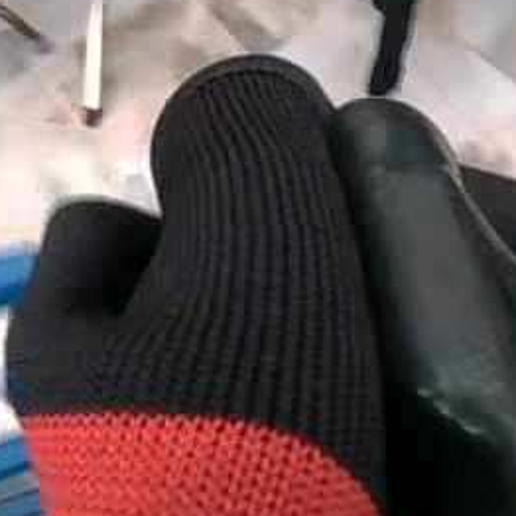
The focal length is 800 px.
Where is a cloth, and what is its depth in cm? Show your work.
Pixel: (195, 385)
Edge pixels: (11, 389), (372, 335)
Apparent size = √((372 − 11)² + (389 − 335)²) = 365 px
Actual size ≈ 3.2 cm
Distance from the camera = focal length × actual size / apparent size = 800 × 3.2 / 365 = 7.0 cm
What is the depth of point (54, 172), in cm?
124.8
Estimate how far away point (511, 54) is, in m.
1.316
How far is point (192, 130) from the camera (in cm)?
8.0
